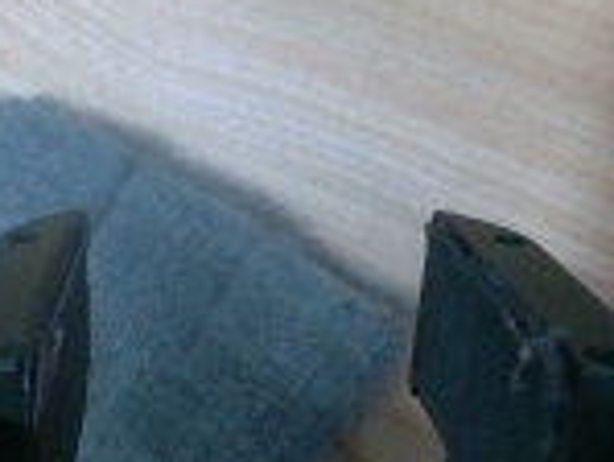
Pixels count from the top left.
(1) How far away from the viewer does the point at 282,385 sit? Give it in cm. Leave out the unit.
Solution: 11.2
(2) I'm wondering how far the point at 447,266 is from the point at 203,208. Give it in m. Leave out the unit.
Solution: 0.044
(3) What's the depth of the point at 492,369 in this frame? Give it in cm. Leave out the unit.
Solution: 8.3
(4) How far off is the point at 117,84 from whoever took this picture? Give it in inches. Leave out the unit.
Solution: 6.1
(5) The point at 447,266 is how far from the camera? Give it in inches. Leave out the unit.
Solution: 3.7
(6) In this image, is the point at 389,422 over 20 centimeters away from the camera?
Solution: No.
